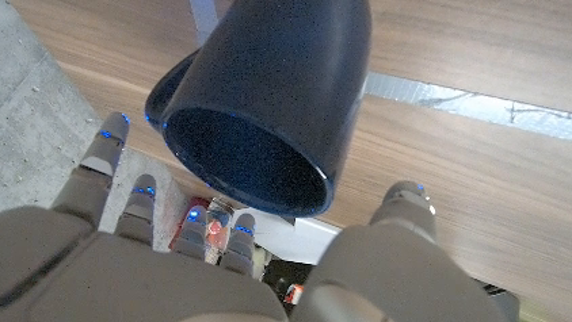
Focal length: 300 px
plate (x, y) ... Plate not visible
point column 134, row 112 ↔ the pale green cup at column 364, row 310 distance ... Not in the image
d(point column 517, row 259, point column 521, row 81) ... 8.9 inches
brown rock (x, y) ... No brown rock in this image
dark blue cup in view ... Yes
